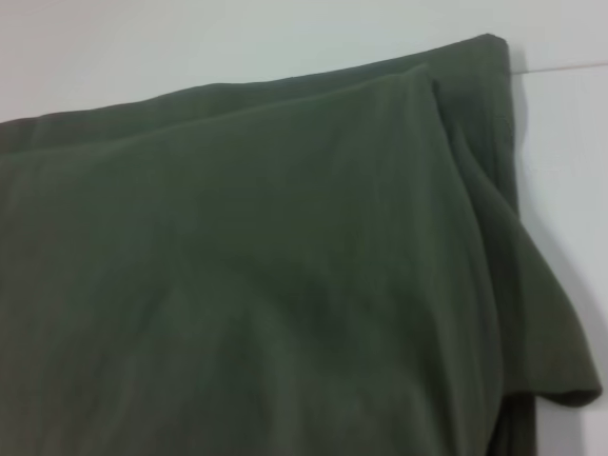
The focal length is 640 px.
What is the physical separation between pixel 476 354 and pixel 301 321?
66 mm

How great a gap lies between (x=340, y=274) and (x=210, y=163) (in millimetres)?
99

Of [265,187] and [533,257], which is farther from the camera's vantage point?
[265,187]

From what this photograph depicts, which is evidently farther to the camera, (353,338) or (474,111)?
(474,111)

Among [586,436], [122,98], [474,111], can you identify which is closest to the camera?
[586,436]

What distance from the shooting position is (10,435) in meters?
0.258

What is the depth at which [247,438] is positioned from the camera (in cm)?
22.6

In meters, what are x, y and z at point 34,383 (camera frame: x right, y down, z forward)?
(-0.113, 0.065, 0.269)

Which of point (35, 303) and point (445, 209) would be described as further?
point (35, 303)

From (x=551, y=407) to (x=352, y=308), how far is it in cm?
7.6

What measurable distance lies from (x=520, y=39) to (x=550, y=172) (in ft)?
0.283

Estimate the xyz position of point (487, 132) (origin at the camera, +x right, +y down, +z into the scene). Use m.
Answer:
(0.079, -0.042, 0.279)

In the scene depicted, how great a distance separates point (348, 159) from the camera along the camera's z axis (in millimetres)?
290

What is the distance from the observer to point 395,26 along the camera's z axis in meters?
0.348

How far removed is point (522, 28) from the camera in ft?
1.045

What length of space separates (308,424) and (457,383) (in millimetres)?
52

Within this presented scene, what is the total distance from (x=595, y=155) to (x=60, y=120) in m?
0.294

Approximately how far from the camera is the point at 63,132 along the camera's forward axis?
37.7 centimetres

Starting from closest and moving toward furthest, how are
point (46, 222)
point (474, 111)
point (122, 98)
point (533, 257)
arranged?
point (533, 257)
point (474, 111)
point (46, 222)
point (122, 98)

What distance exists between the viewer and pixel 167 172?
326 millimetres

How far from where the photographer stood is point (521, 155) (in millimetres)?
273

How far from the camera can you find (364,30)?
0.355 meters

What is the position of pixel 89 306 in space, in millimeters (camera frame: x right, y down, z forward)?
(-96, 35, 285)
